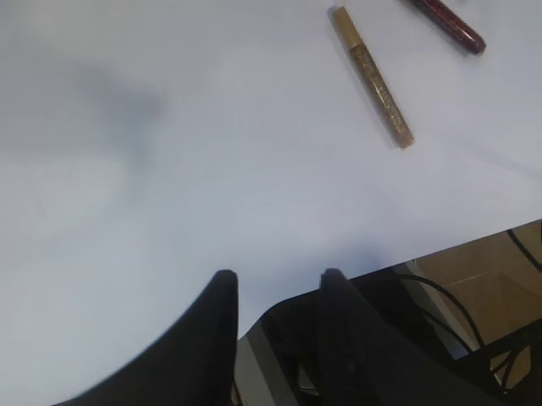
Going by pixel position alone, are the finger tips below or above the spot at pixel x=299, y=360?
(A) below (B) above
(B) above
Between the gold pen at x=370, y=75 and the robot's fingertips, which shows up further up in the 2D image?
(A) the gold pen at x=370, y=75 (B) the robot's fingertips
(A) the gold pen at x=370, y=75
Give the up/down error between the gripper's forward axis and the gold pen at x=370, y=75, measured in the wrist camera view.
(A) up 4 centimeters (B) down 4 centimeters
(A) up 4 centimeters
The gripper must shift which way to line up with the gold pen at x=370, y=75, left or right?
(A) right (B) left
(A) right
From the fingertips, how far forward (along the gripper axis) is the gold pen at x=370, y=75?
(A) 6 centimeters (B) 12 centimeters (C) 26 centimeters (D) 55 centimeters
(C) 26 centimeters
